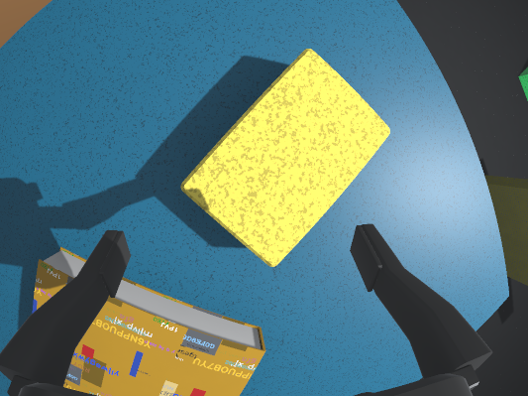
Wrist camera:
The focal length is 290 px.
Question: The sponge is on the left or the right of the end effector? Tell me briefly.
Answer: Right.

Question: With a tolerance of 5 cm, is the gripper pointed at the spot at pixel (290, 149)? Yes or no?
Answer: Yes

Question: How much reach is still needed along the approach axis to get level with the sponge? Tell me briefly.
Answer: About 6.8 cm along the axis.

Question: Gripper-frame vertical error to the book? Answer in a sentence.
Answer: It's 11.2 cm down.

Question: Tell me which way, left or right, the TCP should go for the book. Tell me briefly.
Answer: Left, judging by the image.

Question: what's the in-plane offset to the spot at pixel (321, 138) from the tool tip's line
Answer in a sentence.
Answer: Move 4.7 cm to the right and 1.3 cm up to align with the spot at pixel (321, 138).

